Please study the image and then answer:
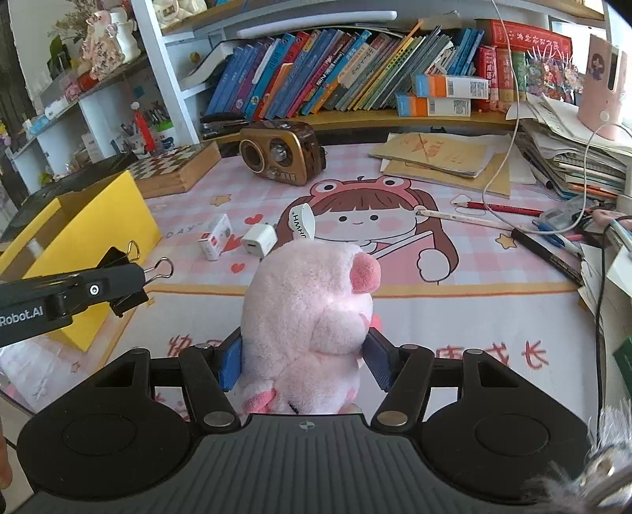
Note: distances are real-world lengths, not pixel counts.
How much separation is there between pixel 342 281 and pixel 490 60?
1.981 feet

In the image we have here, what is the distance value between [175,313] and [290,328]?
0.726 ft

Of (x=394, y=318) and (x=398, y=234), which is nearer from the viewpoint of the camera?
(x=394, y=318)

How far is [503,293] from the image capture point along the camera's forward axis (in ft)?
0.734

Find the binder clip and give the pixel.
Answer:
(130, 302)

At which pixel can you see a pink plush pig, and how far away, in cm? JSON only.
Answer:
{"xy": [311, 316], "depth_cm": 11.6}

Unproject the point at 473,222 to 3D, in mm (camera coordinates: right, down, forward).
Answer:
(193, -46, 297)

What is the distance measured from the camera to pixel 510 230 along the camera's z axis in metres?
0.276

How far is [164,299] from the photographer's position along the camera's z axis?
310mm

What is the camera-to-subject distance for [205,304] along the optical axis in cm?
29.2

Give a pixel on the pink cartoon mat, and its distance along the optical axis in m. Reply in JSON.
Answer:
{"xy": [395, 300], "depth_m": 0.250}

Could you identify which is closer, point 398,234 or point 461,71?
point 398,234

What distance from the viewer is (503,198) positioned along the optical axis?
1.047ft

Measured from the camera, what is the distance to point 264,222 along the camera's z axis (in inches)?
15.05

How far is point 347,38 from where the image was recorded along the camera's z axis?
17.77 inches

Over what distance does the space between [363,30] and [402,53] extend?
0.089 meters

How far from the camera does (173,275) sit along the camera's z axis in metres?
0.339

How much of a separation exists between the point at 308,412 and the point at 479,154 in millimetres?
469

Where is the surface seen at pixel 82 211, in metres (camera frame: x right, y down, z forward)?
(-0.262, -0.061, 0.270)

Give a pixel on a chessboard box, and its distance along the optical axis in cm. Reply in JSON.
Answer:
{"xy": [173, 166], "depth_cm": 51.0}

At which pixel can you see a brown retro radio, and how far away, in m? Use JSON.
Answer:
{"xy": [283, 152], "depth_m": 0.396}

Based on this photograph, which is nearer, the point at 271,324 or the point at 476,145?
the point at 271,324
